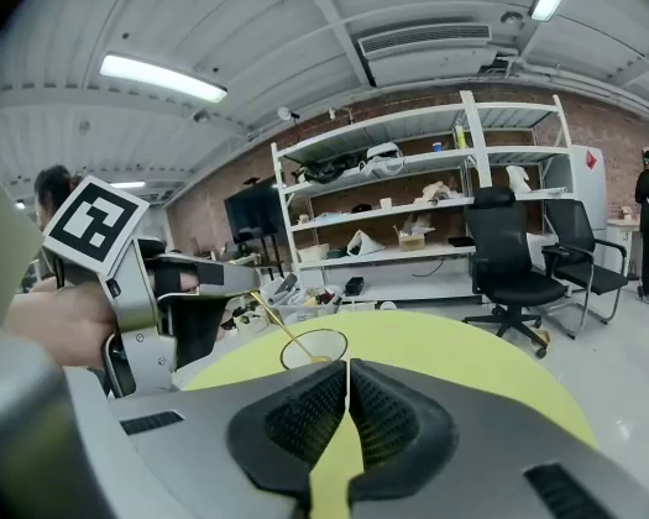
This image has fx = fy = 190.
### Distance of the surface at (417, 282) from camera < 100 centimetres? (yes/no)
no

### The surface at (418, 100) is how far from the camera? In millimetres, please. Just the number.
1970

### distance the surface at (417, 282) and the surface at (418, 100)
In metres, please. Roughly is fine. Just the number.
2.55

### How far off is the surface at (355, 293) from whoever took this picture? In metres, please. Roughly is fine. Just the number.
2.18

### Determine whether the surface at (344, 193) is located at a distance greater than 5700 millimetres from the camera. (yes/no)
no

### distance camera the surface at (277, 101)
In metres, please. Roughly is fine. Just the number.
2.59

